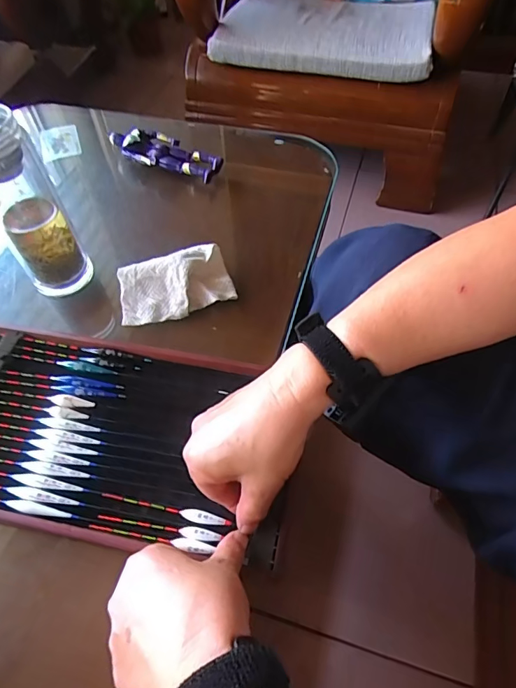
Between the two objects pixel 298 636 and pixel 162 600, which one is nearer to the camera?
pixel 162 600

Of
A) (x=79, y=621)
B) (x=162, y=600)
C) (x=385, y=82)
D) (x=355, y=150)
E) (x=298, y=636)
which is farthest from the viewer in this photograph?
(x=355, y=150)

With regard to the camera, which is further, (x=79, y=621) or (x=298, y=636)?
(x=298, y=636)

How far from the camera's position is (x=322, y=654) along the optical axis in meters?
0.689

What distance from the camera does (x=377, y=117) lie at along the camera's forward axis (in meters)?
1.094

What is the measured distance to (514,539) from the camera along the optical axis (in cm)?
37.4

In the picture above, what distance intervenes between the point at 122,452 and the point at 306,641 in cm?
51.4

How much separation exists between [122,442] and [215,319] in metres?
0.167

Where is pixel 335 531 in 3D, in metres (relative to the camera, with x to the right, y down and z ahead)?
(0.136, 0.330, 0.781)

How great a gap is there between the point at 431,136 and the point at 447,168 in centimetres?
10.2

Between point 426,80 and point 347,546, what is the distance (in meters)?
1.006

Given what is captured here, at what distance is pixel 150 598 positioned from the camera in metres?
0.261

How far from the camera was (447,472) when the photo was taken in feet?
1.315

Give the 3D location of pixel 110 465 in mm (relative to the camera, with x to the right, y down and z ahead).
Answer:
(-131, 108, 396)

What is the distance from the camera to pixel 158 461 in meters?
0.396

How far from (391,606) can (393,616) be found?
1.4 cm

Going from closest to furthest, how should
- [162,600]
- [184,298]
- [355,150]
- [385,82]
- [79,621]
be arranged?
[162,600] → [79,621] → [184,298] → [385,82] → [355,150]

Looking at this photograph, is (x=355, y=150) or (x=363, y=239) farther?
(x=355, y=150)

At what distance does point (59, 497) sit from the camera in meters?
0.379

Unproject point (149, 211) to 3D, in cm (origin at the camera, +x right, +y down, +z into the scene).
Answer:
(-15.2, -18.6, 62.3)

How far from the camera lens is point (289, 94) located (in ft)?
3.793

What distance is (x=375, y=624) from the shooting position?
71.9cm

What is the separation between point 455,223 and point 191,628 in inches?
49.31
